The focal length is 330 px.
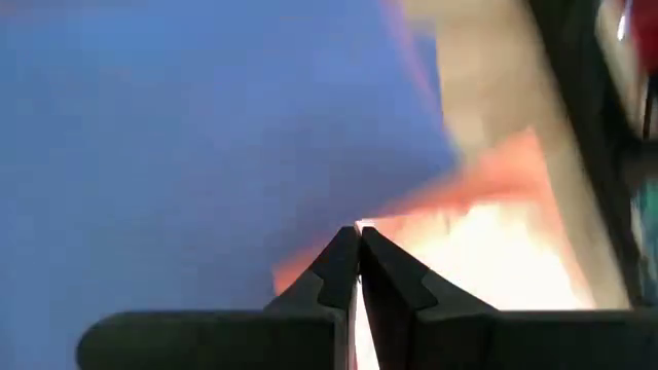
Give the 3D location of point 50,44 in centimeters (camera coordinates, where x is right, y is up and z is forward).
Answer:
(-10.6, 5.4, 12.6)

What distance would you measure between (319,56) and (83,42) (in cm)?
10.5

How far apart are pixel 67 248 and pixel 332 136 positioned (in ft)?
0.406

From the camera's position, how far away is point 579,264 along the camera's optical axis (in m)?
0.267

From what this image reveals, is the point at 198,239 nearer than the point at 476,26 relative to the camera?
Yes

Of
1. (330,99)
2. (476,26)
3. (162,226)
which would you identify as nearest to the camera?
(162,226)

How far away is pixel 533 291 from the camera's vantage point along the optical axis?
23.7 cm

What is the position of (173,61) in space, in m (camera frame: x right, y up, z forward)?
(-0.068, 0.055, 0.145)

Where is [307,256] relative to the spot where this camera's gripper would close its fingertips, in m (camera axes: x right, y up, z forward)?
(-0.021, -0.016, 0.054)

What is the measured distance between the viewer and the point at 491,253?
223mm

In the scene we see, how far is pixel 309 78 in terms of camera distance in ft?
0.577

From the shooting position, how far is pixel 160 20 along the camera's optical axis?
0.475 feet

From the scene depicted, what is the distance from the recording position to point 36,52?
123mm

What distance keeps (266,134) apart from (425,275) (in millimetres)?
112

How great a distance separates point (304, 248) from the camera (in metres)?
0.163

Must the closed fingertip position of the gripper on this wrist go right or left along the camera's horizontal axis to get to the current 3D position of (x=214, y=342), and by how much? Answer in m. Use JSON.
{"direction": "left", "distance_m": 0.022}

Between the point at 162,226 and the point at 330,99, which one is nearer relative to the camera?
the point at 162,226

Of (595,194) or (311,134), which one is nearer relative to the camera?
(311,134)

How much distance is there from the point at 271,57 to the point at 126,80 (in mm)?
66

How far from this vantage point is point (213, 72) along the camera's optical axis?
0.153 metres

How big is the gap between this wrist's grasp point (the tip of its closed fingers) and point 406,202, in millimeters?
94

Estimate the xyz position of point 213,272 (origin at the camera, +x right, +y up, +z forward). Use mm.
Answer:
(-50, -37, 143)

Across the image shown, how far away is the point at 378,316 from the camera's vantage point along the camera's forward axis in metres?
0.081

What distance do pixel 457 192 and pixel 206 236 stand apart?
0.155m

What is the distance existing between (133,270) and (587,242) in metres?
0.328

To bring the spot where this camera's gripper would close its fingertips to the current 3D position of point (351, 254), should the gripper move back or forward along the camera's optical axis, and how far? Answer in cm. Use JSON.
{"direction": "back", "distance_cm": 2.7}

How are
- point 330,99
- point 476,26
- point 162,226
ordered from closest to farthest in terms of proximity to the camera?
point 162,226
point 330,99
point 476,26
